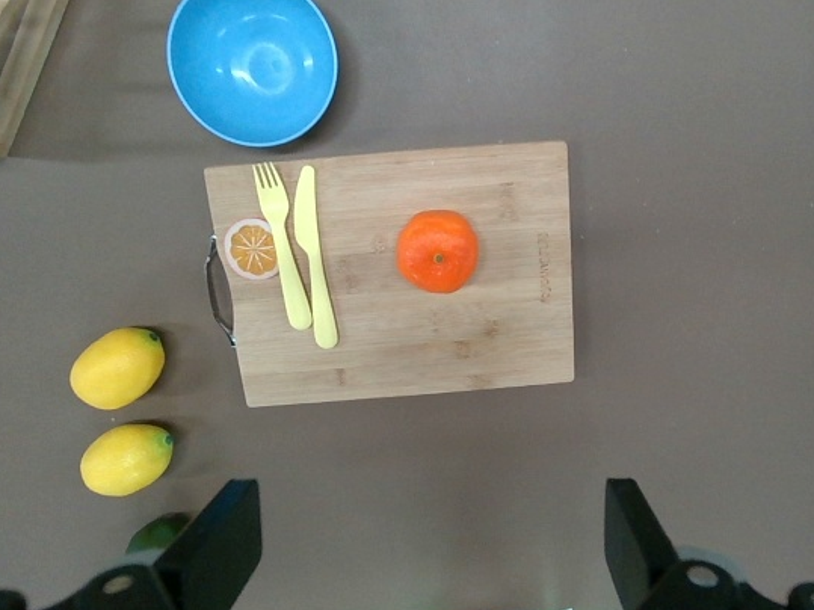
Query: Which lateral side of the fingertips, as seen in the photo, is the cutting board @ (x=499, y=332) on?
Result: right
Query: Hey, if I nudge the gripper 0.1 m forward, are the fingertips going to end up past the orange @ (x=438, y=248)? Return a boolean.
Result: False
